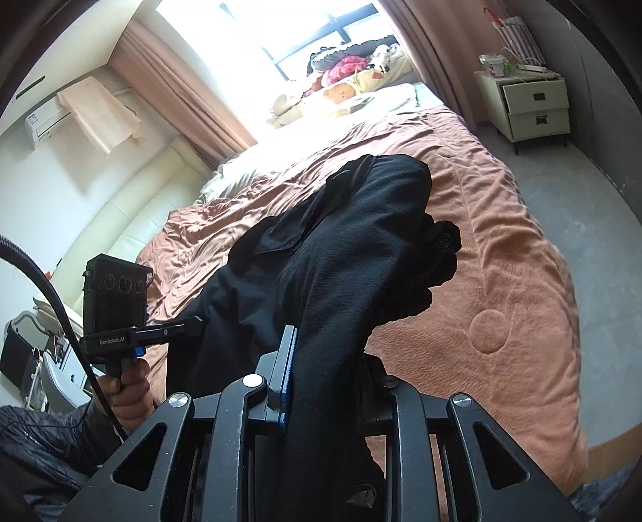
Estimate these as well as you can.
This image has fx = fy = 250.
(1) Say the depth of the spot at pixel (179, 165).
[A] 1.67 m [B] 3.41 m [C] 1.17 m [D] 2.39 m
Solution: [A] 1.67 m
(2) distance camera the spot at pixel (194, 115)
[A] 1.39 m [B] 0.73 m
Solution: [A] 1.39 m
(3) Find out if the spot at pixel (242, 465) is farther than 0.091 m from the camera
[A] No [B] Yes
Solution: [A] No
